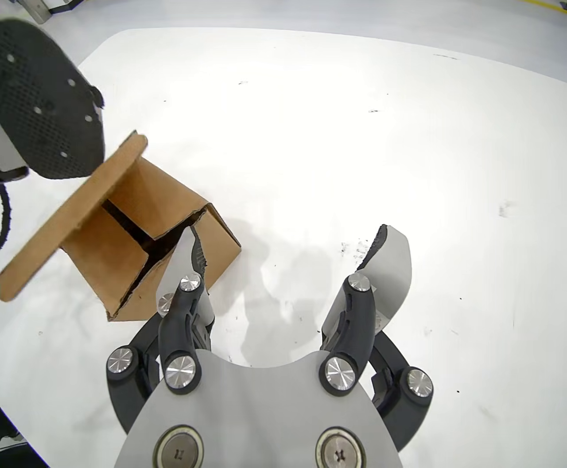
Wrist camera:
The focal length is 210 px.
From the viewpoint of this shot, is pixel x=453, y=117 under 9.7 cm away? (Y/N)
N

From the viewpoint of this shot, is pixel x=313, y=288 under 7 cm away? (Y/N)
N

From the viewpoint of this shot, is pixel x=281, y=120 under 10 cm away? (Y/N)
N

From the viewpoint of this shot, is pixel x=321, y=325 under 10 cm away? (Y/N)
N

